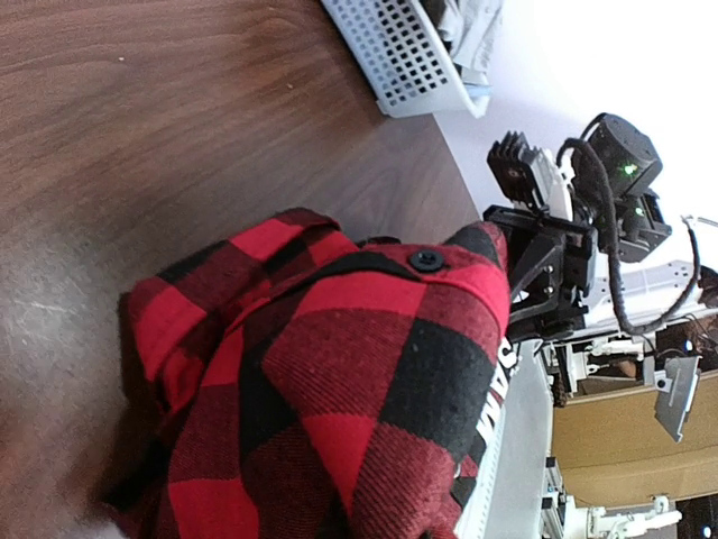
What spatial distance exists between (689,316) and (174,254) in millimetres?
935

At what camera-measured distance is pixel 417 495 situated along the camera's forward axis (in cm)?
6.8

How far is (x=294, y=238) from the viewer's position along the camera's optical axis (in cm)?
20.2

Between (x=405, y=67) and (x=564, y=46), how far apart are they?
1.203 ft

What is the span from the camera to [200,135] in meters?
0.196

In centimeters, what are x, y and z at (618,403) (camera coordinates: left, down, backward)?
(-192.6, 94.3, -236.7)

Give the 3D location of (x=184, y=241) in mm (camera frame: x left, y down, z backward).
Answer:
(94, -20, -177)

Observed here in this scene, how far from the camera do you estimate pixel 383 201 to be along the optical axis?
1.196 ft

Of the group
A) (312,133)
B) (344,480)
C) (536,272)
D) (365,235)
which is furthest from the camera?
(365,235)

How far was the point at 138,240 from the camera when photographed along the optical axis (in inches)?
6.10

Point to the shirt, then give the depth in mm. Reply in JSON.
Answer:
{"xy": [369, 382], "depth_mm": 86}

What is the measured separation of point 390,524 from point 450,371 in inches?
1.59

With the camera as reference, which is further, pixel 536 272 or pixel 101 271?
pixel 536 272

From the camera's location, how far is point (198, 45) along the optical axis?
0.660 feet

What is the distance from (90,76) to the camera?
0.137 metres

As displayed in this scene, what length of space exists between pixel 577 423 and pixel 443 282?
3004 mm

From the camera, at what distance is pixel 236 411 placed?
0.357 feet

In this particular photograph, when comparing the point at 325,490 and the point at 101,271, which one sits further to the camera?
the point at 101,271
